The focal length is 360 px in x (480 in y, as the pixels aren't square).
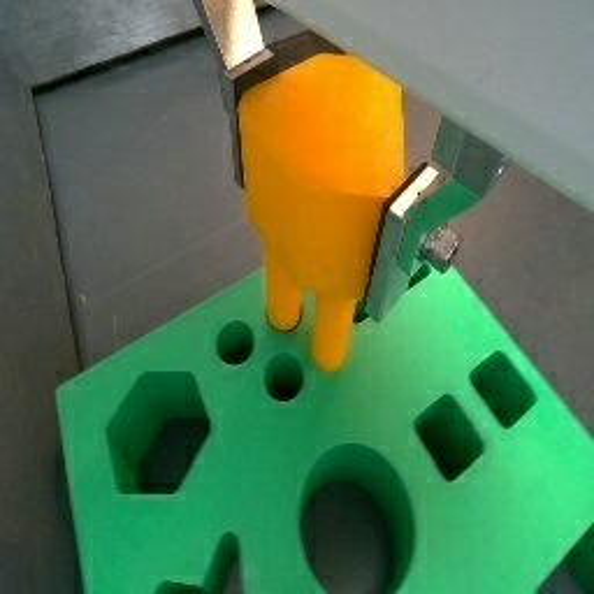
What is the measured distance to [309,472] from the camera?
0.175 m

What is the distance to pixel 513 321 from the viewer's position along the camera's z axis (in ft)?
0.882

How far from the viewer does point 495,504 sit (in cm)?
16.6

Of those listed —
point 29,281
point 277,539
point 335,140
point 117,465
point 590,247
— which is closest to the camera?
point 335,140

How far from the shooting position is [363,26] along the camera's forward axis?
0.074 meters

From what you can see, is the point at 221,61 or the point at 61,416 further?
the point at 61,416

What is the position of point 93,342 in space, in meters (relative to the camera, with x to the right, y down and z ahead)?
(-0.143, 0.023, 0.263)

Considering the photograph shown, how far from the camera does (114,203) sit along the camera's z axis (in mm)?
327

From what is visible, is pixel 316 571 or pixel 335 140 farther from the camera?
pixel 316 571

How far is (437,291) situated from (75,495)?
21.0 centimetres

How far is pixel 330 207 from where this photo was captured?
0.378ft

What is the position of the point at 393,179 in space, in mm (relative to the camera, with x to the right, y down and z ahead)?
(33, -29, 117)

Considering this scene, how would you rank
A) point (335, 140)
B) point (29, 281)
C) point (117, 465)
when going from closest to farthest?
point (335, 140) < point (117, 465) < point (29, 281)

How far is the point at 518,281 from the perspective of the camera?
0.936 ft

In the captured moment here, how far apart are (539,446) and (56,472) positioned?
254 millimetres

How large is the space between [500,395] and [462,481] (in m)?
0.062

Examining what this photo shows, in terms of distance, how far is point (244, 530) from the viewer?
0.532ft

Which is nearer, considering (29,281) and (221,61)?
(221,61)

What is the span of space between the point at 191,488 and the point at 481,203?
299 mm

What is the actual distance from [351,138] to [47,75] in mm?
426

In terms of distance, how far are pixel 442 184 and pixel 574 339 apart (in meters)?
0.239

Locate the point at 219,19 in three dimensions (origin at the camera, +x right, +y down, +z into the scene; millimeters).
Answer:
(-25, -74, 127)

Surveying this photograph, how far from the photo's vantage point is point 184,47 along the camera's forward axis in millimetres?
450
